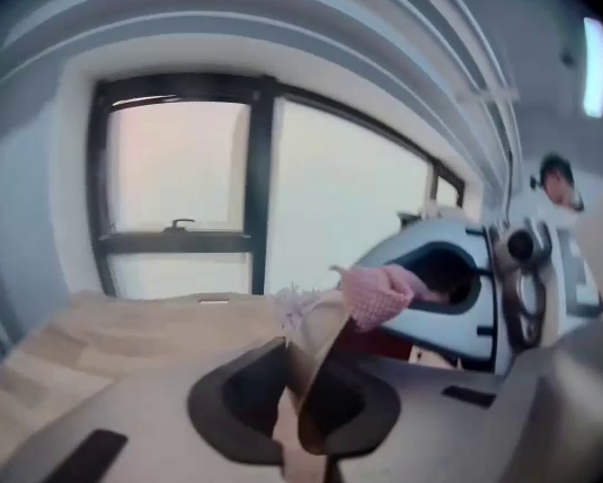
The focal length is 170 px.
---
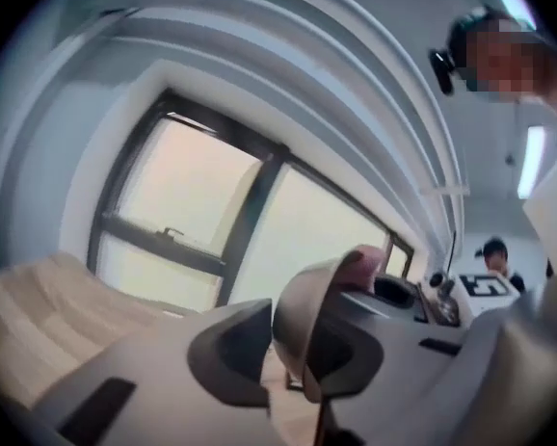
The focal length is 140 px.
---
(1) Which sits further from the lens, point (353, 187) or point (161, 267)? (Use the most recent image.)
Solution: point (353, 187)
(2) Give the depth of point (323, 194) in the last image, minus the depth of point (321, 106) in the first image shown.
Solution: 25.7 centimeters
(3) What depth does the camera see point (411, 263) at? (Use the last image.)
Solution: 181.2 centimeters
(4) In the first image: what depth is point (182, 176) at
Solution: 72.5 centimeters
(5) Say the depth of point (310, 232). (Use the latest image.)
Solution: 111.1 centimeters
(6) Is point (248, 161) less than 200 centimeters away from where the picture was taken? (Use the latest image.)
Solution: yes
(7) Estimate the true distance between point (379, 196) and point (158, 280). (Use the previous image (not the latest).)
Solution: 159.4 centimeters
